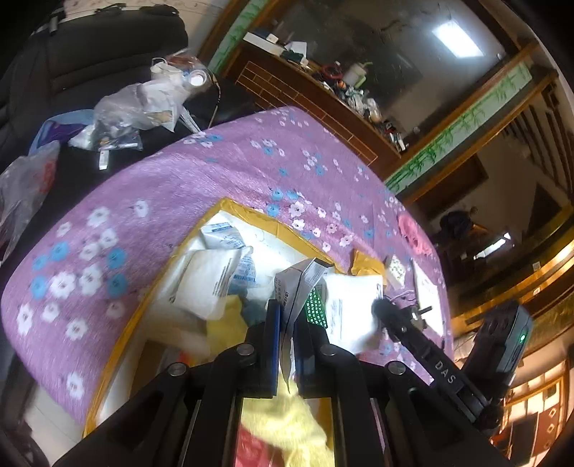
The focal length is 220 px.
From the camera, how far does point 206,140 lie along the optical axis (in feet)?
0.996

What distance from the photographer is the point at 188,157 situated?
0.251 meters

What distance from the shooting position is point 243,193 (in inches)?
11.64

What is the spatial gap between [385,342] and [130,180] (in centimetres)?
44.3

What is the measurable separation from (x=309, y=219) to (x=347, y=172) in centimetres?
33.1

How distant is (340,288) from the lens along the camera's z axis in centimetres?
18.4

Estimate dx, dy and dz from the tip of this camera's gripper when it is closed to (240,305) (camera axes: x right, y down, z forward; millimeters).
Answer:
(-35, 12, 43)

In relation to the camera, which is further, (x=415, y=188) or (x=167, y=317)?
(x=415, y=188)

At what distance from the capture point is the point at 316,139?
59.3cm

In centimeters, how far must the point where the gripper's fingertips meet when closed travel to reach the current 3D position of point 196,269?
8.9

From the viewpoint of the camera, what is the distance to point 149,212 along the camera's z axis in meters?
0.204

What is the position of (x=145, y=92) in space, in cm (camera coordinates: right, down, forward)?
(-54.2, -61.1, 57.8)

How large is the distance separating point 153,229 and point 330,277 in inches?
7.15

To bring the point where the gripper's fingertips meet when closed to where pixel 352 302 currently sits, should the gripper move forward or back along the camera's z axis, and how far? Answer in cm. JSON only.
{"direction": "forward", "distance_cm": 5.4}

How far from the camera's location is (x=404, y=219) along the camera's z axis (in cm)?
68.4

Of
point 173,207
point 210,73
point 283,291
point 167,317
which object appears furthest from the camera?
point 210,73

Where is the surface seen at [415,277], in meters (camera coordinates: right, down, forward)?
(0.362, 0.080, 0.526)

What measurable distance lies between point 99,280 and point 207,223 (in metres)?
0.132

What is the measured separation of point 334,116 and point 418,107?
0.595 m

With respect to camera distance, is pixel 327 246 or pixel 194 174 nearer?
pixel 194 174

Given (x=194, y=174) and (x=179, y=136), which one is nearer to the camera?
(x=194, y=174)

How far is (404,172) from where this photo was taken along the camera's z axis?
1.298 meters

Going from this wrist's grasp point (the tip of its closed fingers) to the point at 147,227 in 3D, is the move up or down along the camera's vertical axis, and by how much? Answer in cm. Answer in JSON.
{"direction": "up", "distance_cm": 5.6}

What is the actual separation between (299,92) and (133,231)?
1.213 metres

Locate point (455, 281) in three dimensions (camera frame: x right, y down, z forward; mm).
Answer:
(2087, 408, 2049)

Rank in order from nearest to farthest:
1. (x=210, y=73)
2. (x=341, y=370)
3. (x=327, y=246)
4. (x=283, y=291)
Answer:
(x=341, y=370) < (x=283, y=291) < (x=327, y=246) < (x=210, y=73)

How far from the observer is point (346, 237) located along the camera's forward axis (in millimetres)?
381
